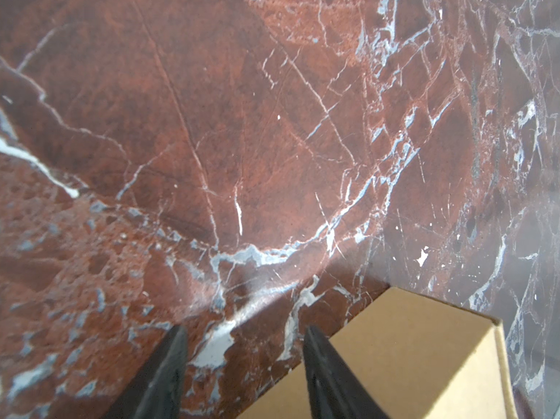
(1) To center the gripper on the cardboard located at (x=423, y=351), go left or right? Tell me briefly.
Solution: With respect to the fingers, the cardboard located at (x=423, y=351) is located on the right.
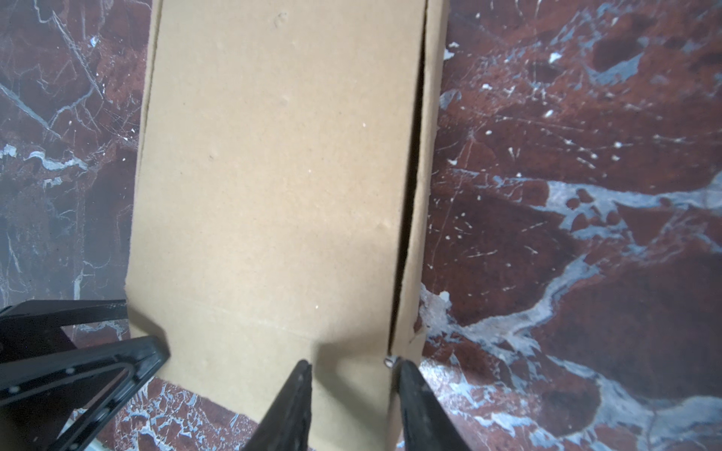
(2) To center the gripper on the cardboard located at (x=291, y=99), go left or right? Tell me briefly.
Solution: With respect to the fingers, the cardboard located at (x=291, y=99) is located on the left.
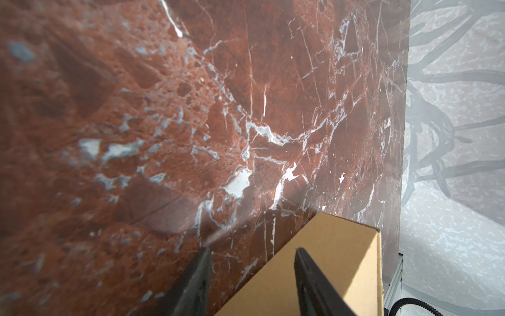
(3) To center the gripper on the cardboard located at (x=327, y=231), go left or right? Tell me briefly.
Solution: With respect to the fingers, the cardboard located at (x=327, y=231) is located on the right.
